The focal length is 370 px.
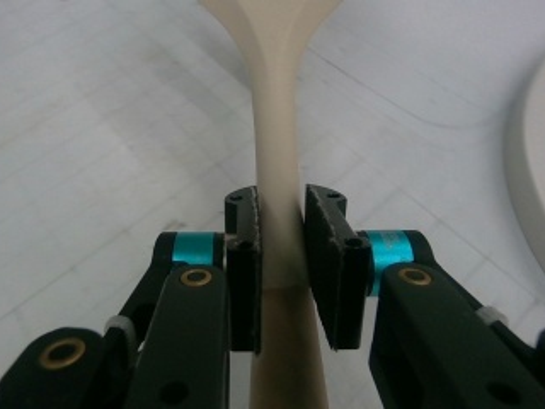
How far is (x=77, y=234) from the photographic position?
14.4 centimetres

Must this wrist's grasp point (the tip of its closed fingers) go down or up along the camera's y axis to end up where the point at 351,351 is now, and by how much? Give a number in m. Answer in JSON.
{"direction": "down", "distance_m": 0.040}

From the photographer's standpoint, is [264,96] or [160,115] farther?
[160,115]

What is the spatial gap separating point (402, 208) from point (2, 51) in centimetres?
22.7

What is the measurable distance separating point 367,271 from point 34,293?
4.88 inches

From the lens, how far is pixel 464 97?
0.581ft

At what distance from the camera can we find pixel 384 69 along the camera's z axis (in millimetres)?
186

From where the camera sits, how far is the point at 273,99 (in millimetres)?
113

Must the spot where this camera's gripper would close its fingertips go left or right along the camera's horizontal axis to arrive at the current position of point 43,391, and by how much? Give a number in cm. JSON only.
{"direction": "left", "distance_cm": 2.9}

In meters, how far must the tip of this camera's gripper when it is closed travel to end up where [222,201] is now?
0.044

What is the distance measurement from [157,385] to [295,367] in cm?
4.4

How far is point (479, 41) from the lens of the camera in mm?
195

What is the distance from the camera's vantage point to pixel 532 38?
19.5 centimetres

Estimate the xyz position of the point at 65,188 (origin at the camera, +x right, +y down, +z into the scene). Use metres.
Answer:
(-0.090, -0.007, 0.154)

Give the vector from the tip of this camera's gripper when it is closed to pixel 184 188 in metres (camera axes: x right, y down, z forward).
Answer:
(-0.037, -0.013, 0.041)

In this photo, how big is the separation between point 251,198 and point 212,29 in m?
0.146

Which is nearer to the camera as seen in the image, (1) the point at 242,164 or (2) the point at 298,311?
(2) the point at 298,311

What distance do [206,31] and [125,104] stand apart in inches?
2.53

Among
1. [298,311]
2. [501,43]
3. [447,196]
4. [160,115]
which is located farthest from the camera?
[501,43]

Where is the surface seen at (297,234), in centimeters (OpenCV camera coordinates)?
(0.6, 0.8, 9.9)

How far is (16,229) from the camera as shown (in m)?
0.145

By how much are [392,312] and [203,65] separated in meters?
0.163

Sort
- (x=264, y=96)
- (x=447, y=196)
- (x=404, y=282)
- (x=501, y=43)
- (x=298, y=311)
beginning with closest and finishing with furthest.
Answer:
1. (x=404, y=282)
2. (x=298, y=311)
3. (x=264, y=96)
4. (x=447, y=196)
5. (x=501, y=43)

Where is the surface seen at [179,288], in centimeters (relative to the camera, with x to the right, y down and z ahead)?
(-1.6, 1.5, 6.3)

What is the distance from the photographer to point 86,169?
0.521 ft

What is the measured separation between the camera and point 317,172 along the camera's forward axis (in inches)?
6.19
